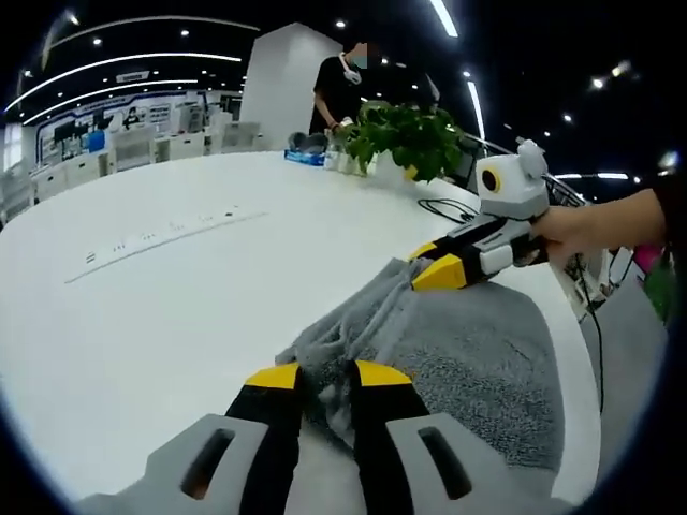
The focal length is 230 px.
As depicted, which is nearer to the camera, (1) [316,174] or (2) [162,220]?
(2) [162,220]

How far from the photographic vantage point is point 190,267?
0.593 ft

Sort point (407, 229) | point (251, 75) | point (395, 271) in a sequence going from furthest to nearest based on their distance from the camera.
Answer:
point (251, 75) > point (407, 229) > point (395, 271)

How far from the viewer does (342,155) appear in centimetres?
66.5

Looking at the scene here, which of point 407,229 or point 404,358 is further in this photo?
point 407,229

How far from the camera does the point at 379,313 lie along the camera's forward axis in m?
0.154

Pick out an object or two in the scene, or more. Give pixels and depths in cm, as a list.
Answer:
- blue box [306,158]: 74.2 cm
- white table [181,299]: 14.7 cm
- potted plant [408,138]: 52.9 cm
- grey towel [471,354]: 12.1 cm
- person [340,92]: 122.5 cm

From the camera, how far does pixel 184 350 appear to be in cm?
11.3

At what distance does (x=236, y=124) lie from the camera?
2.084m

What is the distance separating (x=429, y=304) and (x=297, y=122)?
9.935ft

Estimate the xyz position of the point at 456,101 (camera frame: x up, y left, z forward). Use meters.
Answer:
(3.704, -2.792, 3.770)

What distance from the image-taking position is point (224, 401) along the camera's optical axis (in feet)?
0.313

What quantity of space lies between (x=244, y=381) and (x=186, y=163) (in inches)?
28.46

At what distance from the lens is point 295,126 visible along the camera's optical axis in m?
2.547

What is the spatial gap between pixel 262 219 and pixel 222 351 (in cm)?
20.8

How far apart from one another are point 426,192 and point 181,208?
77.7 cm

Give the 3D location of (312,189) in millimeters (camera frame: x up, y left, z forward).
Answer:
(154, 51, 474)

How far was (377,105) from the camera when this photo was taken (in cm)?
59.1
